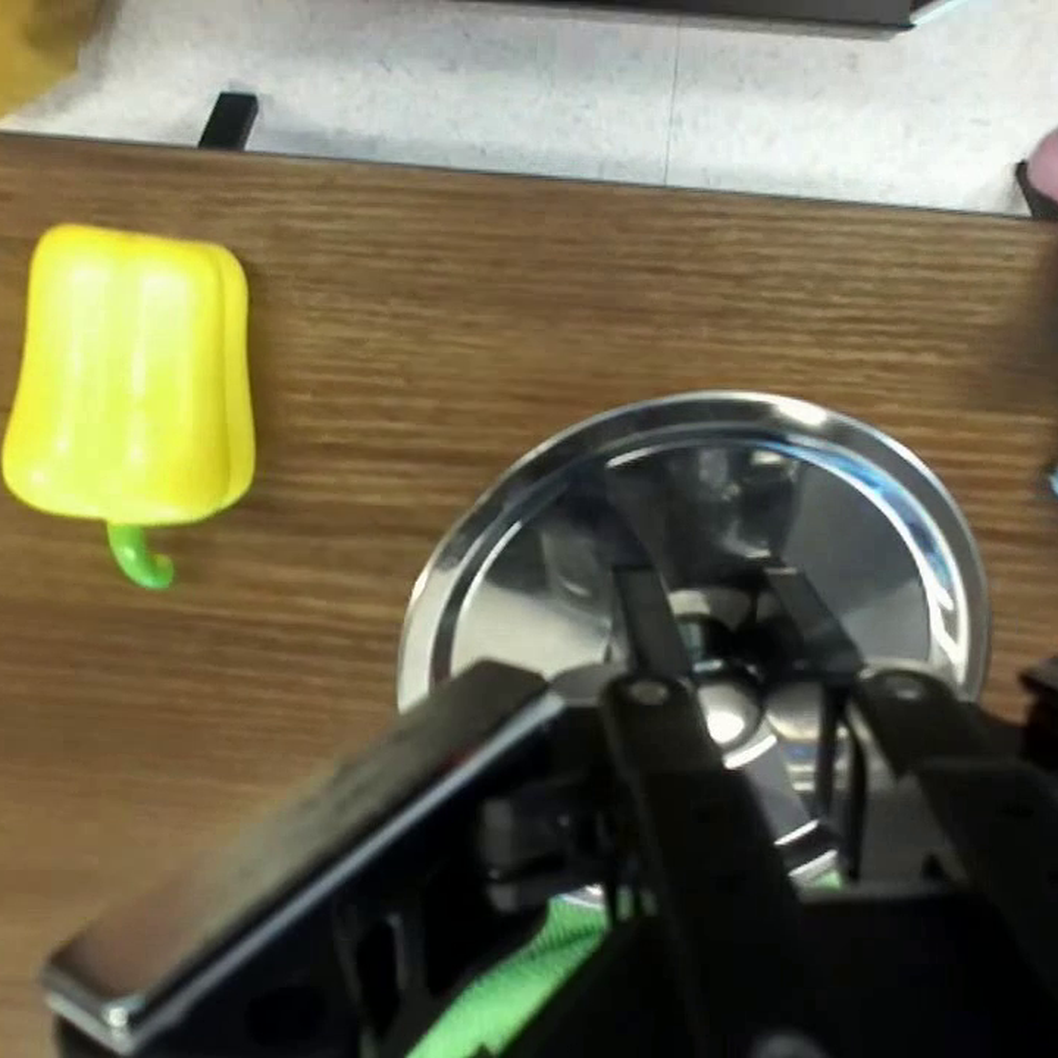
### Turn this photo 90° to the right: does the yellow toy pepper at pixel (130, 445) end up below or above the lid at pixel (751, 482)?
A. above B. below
A

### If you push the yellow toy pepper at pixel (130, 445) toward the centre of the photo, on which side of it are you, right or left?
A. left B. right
A

